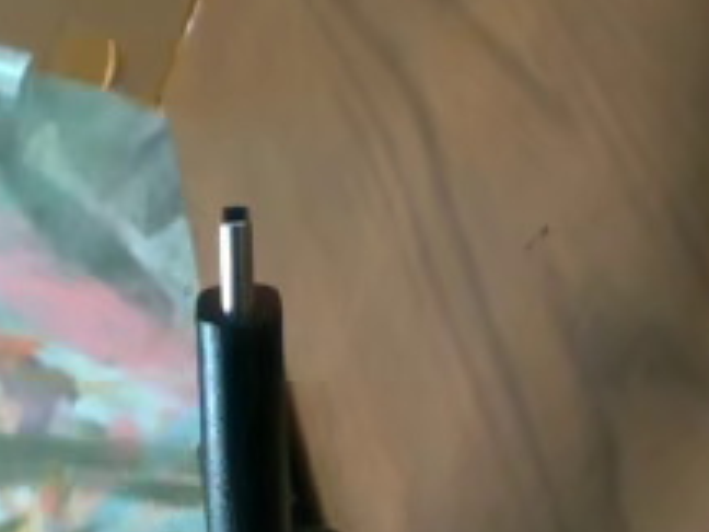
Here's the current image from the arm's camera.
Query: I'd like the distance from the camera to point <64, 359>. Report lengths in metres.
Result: 0.987 metres
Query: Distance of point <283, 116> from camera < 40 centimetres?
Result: nope
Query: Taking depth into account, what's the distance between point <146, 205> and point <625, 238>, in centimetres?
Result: 62.6 centimetres
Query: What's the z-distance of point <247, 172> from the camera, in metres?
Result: 0.613 metres
